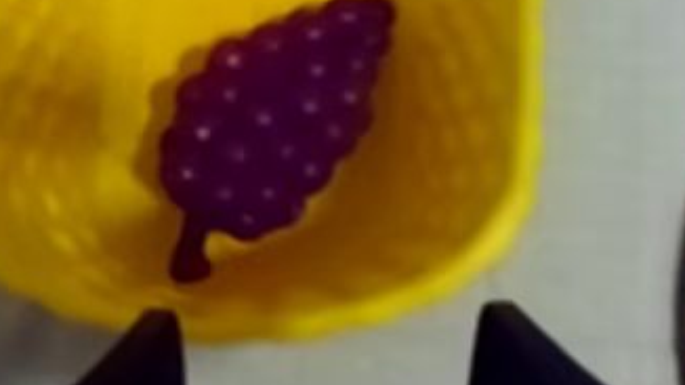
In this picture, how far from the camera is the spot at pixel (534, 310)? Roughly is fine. Around 0.35m
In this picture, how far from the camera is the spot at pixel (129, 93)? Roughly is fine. Around 0.34m
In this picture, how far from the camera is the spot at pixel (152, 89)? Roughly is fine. Around 0.34m
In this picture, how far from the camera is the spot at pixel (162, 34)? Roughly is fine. Around 0.34m
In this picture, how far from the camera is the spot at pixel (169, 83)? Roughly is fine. Around 0.34m
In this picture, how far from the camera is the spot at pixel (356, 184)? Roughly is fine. Around 0.34m
